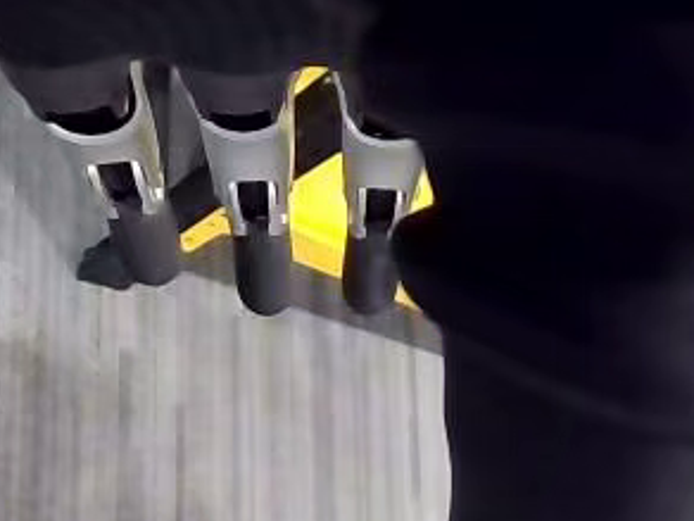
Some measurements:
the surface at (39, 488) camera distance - 592 mm.
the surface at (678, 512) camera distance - 61 mm.
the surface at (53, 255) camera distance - 663 mm.
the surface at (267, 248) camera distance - 181 mm.
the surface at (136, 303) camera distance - 703 mm.
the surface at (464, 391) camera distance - 71 mm.
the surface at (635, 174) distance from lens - 55 mm.
